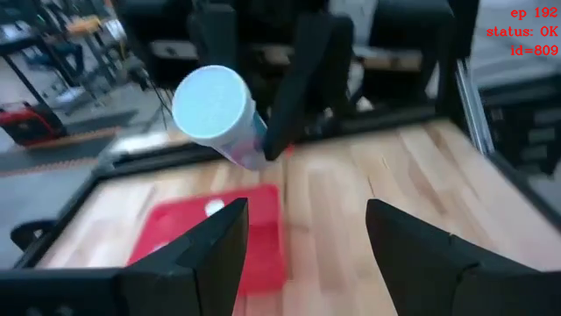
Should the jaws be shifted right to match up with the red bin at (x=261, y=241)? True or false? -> False
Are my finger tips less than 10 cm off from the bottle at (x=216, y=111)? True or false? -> True
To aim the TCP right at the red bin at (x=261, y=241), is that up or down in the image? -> It has to go down to point at the red bin at (x=261, y=241).
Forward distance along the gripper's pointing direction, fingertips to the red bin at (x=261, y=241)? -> About 22.8 cm.
